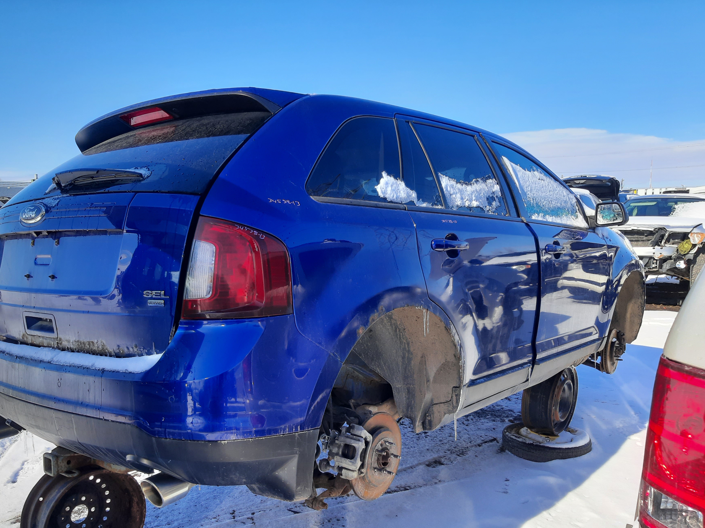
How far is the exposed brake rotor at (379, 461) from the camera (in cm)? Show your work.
Edges: (387, 413), (368, 500)
Actual size ≈ 32.1 cm
Size in the image = √((387 - 368)² + (500 - 413)²) = 89 px
Focal length ≈ 610 px
Distance = focal length · actual size / size in the image = 610 · 32.1 / 89 = 220.0 cm
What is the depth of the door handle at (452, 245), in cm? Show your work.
Edges: (431, 244), (469, 245)
Actual size ≈ 14.0 cm
Size in the image = √((469 - 431)² + (245 - 244)²) = 38 px
Distance = focal length · actual size / size in the image = 610 · 14.0 / 38 = 224.7 cm
